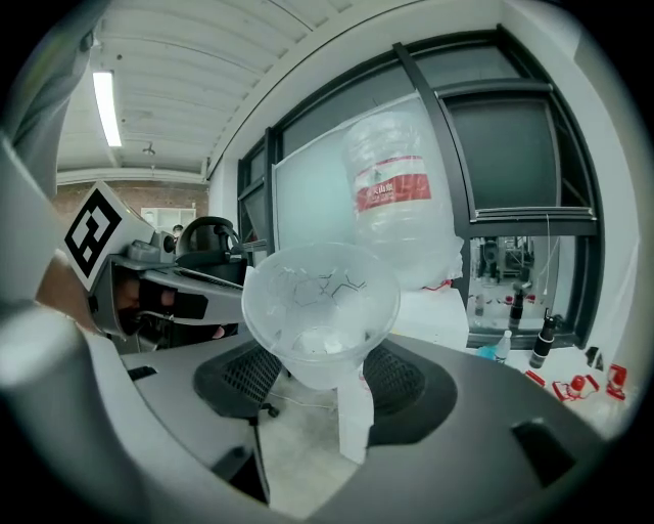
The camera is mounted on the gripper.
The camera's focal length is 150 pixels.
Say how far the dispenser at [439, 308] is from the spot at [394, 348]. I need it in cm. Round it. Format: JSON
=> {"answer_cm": 30}
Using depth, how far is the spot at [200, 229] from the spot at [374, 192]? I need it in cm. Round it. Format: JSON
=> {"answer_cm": 54}
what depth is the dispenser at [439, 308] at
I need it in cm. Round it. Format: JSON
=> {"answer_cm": 27}
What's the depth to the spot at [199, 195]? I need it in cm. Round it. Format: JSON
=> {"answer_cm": 249}
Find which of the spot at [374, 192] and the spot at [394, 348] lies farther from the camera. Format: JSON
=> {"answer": "spot at [374, 192]"}
